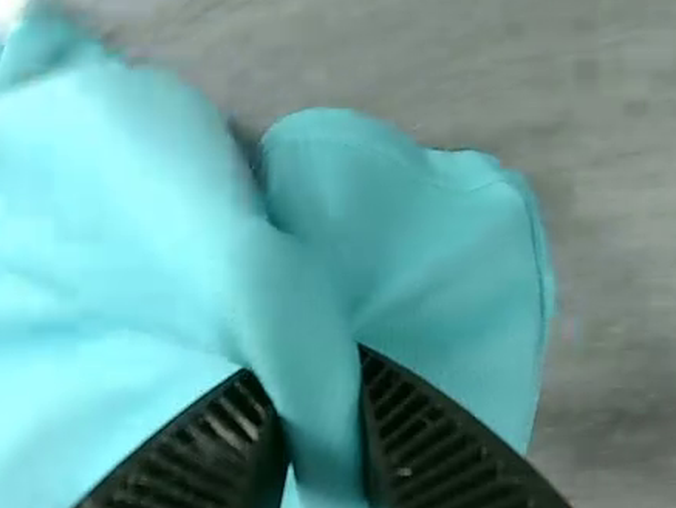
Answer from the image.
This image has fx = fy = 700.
does the camera sit more than 21 inches from the surface at (670, 24)
Reply YES or NO. NO
What's the camera depth reading for the surface at (590, 329)? Give it in inches. Depth: 9.6 inches.
How far into the scene is the surface at (418, 19), counting from the camera? Give it in inches. The depth is 9.3 inches.
How far is the surface at (418, 19) located from the surface at (560, 188)? Give it in inches. Looks like 2.9 inches.
What depth does the camera see the surface at (587, 389) at? Give it in inches. I'd say 9.8 inches.
Depth to the surface at (560, 188), please. Give it in inches. Roughly 9.3 inches from the viewpoint.
